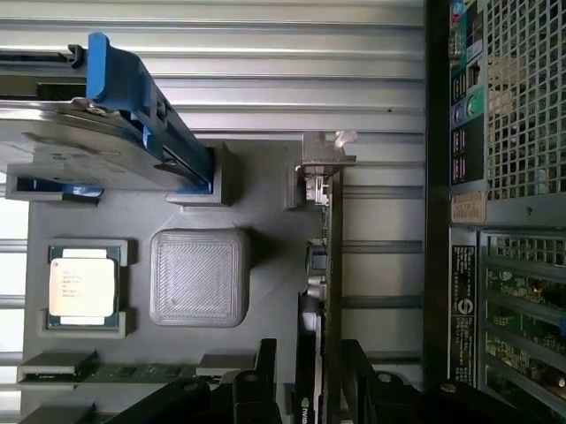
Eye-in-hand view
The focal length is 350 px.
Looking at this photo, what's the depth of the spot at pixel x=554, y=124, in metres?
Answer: 0.147
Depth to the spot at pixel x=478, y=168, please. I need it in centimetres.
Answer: 20.1
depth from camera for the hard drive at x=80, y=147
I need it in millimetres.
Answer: 124
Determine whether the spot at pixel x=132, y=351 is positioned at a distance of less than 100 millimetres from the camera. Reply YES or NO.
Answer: NO
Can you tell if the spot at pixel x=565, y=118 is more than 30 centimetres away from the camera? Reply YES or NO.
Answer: NO
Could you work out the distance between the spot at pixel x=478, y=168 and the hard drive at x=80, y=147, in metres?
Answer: 0.202
